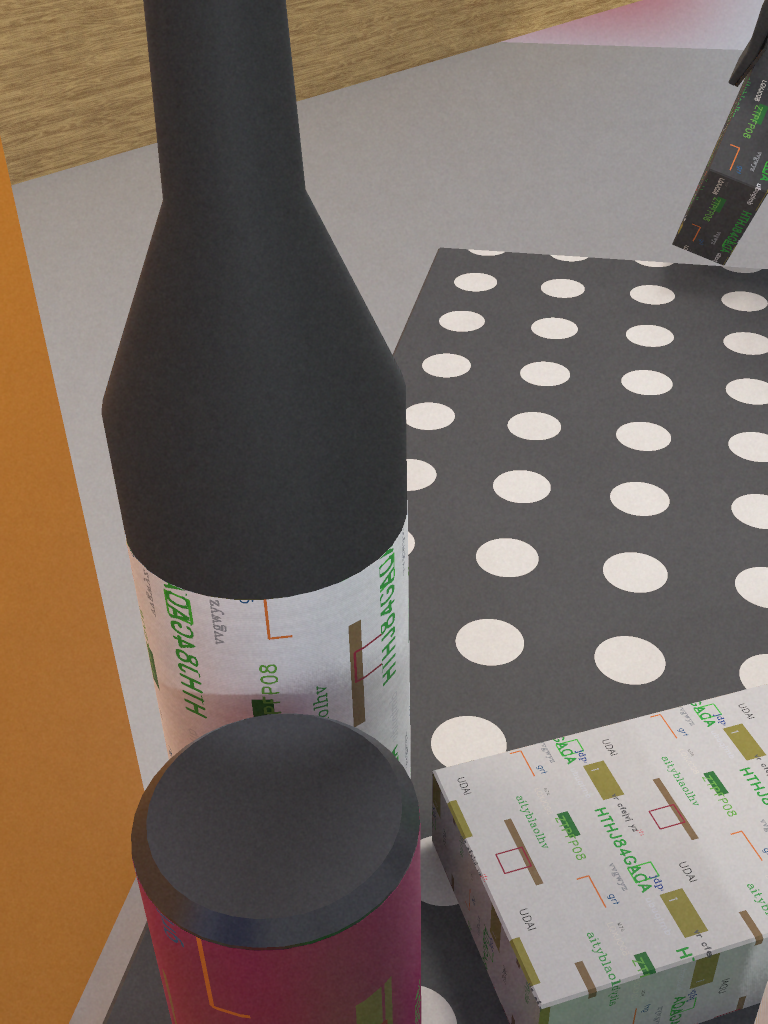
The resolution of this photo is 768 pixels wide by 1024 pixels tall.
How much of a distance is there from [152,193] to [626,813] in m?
2.887

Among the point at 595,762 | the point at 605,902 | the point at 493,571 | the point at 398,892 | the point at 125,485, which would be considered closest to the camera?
the point at 398,892

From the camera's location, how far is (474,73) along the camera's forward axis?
12.597 ft

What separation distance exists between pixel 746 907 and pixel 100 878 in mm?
982

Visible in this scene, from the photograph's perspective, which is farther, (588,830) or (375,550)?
(588,830)

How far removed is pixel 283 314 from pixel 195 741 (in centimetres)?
10.6

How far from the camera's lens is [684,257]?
2608 millimetres

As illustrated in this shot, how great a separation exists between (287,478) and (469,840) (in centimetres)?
15.4

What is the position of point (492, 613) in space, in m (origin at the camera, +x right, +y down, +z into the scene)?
(0.047, 0.044, 0.498)

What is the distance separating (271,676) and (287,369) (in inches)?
3.31

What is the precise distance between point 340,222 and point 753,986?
2.630m

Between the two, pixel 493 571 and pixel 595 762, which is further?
pixel 493 571

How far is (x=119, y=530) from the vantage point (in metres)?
1.817

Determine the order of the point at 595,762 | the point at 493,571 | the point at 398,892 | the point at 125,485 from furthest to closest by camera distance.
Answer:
the point at 493,571 > the point at 595,762 > the point at 125,485 > the point at 398,892

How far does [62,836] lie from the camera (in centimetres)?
108.8

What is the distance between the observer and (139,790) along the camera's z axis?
4.171ft

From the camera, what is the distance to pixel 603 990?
1.035ft

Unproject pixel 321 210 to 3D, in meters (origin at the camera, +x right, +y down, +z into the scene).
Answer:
(-0.158, -0.761, 2.885)

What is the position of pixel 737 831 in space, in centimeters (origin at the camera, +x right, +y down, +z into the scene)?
(11.0, 9.9, 35.6)

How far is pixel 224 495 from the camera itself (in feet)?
0.852

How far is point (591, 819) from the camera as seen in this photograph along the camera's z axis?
0.361 meters

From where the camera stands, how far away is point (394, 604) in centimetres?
30.6
